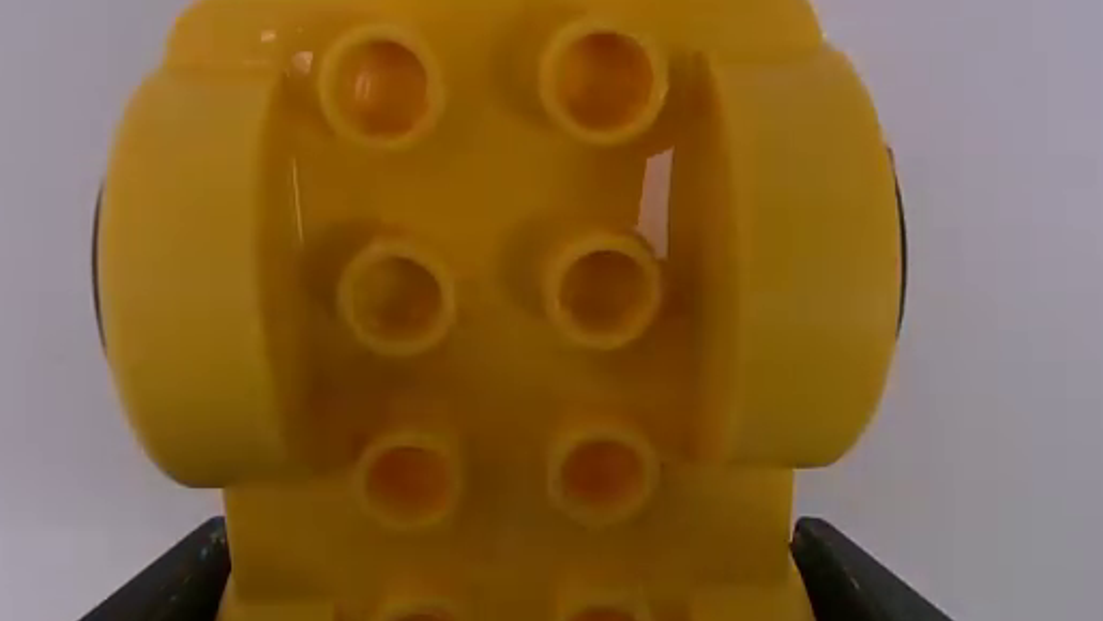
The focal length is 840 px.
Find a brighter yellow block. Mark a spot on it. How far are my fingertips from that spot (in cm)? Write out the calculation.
Where the fingertips would meet: at (506, 568), depth ≈ 9.5 cm
Brighter yellow block: at (506, 433), depth ≈ 7.3 cm
Forward = object depth − fingertip depth = 7.3 − 9.5 = -2.2 cm
Right of the fingertips ≈ 0.0 cm
Down from the fingertips ≈ -2.0 cm
Total distance = √(forward² + right² + down²) = √((-2.2)² + 0.0² + (-2.0)²) = 3.0 cm
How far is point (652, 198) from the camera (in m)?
0.071
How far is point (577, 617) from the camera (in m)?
0.069
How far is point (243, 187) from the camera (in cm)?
6.1
